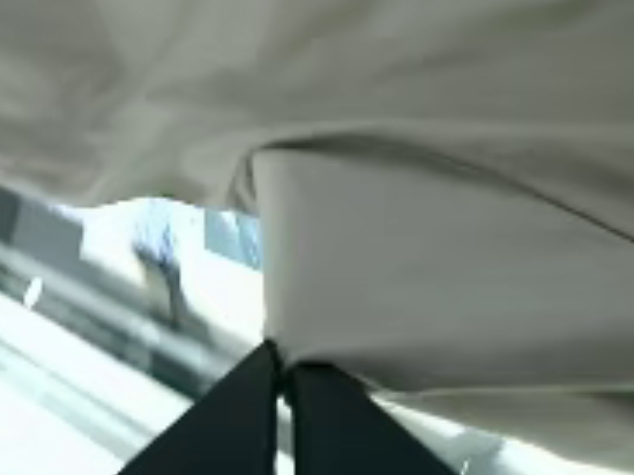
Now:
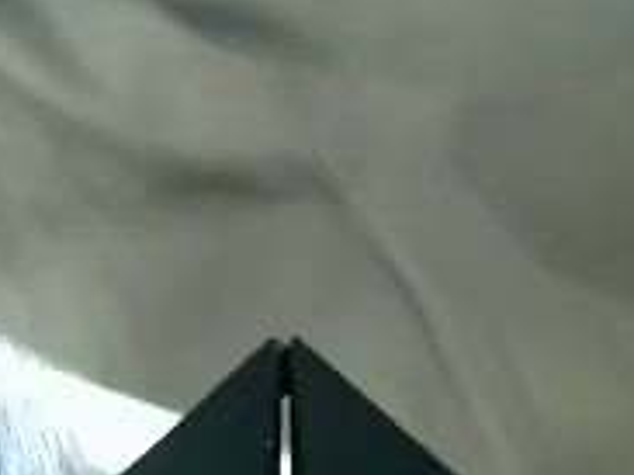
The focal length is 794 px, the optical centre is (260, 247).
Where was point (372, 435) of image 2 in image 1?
on the gripper
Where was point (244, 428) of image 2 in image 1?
on the gripper
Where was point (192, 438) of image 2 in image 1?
on the gripper
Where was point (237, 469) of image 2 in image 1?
on the gripper
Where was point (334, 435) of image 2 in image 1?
on the gripper
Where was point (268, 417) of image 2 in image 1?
on the gripper
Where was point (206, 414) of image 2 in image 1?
on the gripper
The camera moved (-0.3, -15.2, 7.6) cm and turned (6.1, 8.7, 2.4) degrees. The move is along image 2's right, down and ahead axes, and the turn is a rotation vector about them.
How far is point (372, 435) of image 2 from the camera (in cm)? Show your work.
Match in image 1: it moves with the camera, so can't triangulate
Depth by eye ~ 11.9 cm
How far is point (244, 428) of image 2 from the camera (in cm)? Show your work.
Match in image 1: it moves with the camera, so can't triangulate
Depth by eye ~ 12.2 cm
